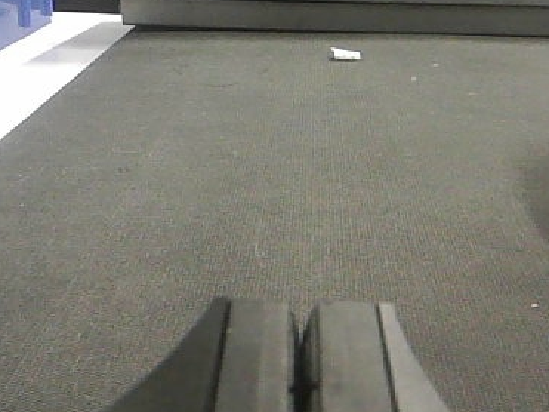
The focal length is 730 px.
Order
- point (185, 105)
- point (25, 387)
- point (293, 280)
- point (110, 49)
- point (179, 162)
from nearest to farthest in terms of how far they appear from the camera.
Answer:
point (25, 387) → point (293, 280) → point (179, 162) → point (185, 105) → point (110, 49)

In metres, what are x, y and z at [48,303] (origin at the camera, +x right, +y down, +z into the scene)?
(-0.119, 0.051, 0.388)

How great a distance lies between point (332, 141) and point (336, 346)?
53.3cm

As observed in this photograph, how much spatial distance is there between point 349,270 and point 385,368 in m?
0.327

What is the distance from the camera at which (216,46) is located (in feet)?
3.078

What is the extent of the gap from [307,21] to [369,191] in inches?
21.59

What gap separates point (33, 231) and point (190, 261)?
111mm

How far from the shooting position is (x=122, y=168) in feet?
1.862

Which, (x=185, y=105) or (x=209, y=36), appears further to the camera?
(x=209, y=36)

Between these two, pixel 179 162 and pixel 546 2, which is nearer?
pixel 179 162

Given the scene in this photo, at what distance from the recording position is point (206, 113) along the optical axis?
0.693 m

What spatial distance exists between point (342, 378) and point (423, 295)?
1.034 ft

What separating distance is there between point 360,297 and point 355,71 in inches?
19.27

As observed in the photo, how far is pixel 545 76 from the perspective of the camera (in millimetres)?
819

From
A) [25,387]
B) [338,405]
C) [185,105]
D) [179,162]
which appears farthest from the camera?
[185,105]

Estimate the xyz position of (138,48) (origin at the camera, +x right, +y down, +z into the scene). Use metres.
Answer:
(-0.173, -0.202, 0.928)

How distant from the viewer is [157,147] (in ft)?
2.002

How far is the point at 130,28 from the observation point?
1023 millimetres

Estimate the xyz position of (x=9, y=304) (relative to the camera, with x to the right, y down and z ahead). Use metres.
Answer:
(-0.139, 0.052, 0.386)

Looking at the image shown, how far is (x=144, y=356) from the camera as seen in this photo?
34.4cm

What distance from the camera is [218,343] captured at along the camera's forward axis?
9.8cm

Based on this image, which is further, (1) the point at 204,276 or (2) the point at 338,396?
(1) the point at 204,276

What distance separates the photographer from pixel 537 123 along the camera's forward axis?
2.201 feet
